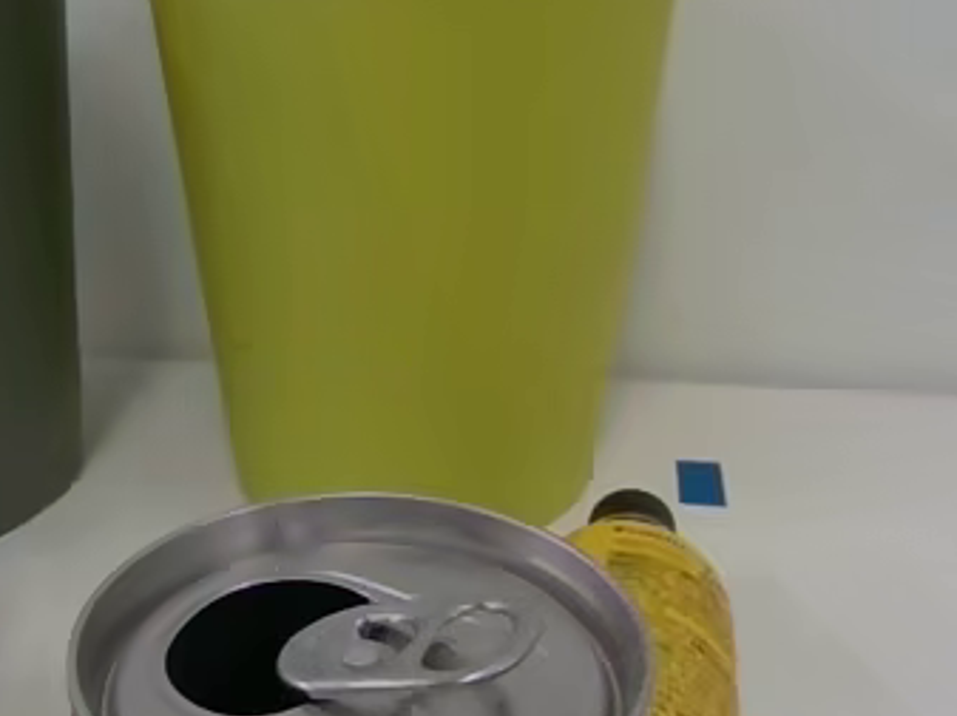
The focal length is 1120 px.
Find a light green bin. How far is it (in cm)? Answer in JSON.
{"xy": [410, 197], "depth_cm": 35.9}
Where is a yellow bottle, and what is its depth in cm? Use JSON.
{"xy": [694, 708], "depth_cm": 26.1}
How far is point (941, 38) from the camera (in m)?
0.479
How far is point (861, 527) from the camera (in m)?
0.440
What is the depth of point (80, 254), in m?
0.579
